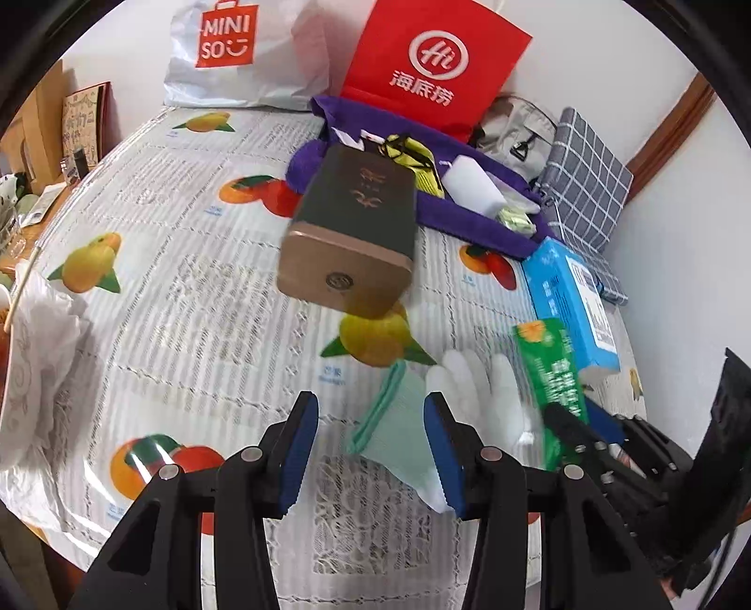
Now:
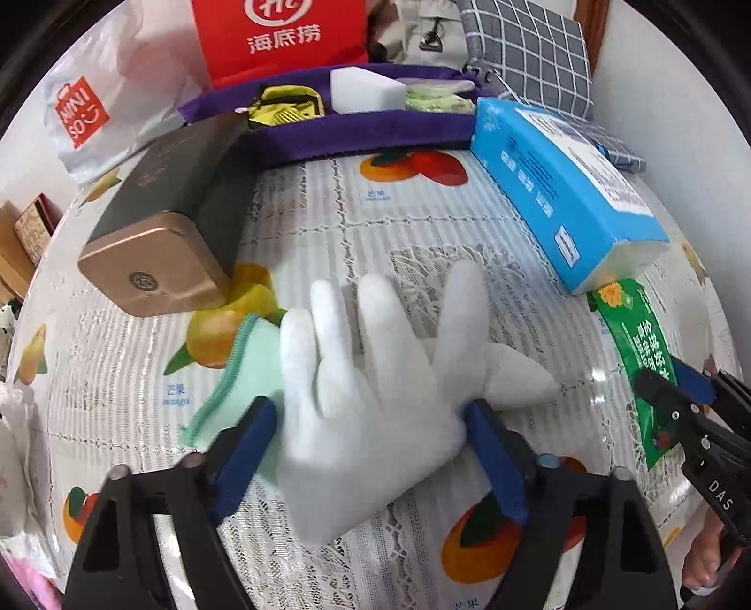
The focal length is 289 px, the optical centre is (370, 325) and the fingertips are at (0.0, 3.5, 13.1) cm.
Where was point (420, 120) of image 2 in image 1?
[508, 237]
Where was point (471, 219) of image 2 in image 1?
[514, 318]
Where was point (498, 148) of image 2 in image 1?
[544, 277]
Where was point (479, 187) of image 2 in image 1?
[521, 296]
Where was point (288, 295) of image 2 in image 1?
[417, 333]
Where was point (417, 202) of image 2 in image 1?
[489, 295]
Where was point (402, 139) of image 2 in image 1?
[491, 243]
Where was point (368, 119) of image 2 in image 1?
[479, 220]
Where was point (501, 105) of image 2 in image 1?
[559, 251]
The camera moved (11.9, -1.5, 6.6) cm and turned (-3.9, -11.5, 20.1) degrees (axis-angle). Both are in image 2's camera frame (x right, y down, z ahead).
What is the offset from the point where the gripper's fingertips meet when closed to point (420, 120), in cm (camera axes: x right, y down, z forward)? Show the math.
Match in image 1: (508, 237)
Lens distortion: too large to triangulate
Depth by eye ≈ 18.1 cm
Right of the camera ≈ 3.9 cm
Down from the camera ≈ -16.0 cm
From the fingertips = (right, down, depth) − fingertips = (3.9, -16.0, 18.1) − (0.0, 3.5, 13.1) = (3.9, -19.5, 5.0) cm
If I closed now, would that point be between the fingertips? no
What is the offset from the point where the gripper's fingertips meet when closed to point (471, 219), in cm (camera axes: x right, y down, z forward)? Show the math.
Match in image 1: (514, 318)
Lens distortion: too large to triangulate
Depth by eye ≈ 17.2 cm
Right of the camera ≈ 6.6 cm
Down from the camera ≈ -7.0 cm
From the fingertips = (right, down, depth) − fingertips = (6.6, -7.0, 17.2) − (0.0, 3.5, 13.1) = (6.6, -10.5, 4.1) cm
If I closed now, would that point be between the fingertips? no
